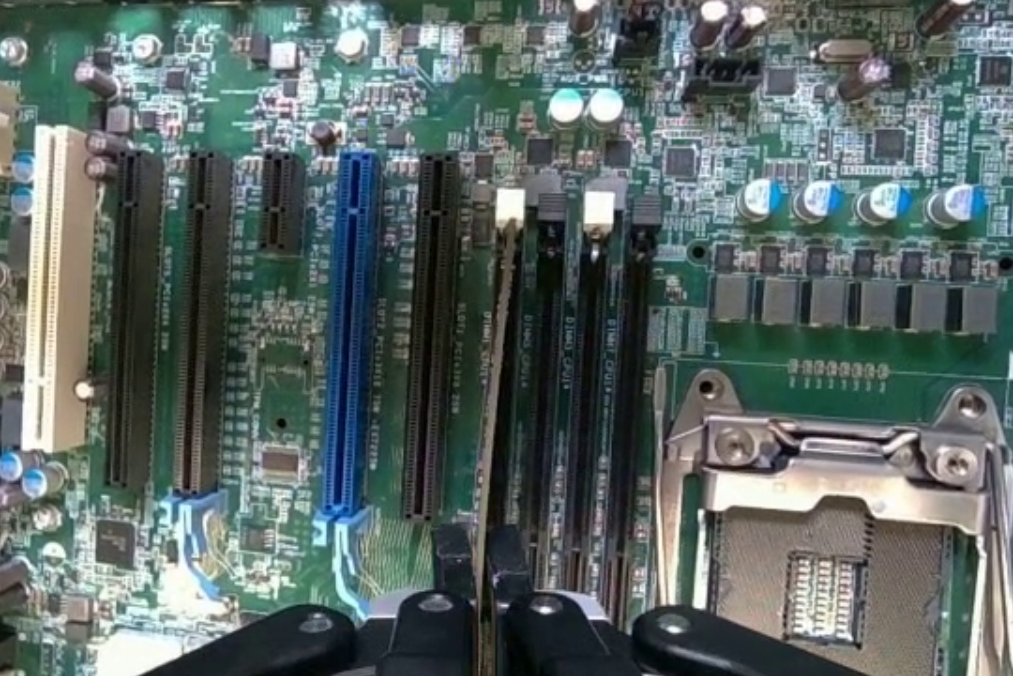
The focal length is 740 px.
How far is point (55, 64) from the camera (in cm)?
20.7
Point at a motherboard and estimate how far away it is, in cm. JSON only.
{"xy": [287, 387], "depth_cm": 19.6}
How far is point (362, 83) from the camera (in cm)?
19.2
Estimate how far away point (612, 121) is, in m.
0.173
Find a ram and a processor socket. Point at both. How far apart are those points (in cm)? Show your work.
Ram: pixel (494, 367), depth ≈ 17.6 cm
Processor socket: pixel (830, 573), depth ≈ 16.9 cm
Offset in the image plane ≈ 9.1 cm
Depth offset = 17.6 - 16.9 = 0.7 cm
Distance = √(offset in the image plane² + depth offset²) = √(9.1² + 0.7²) = 9.1 cm
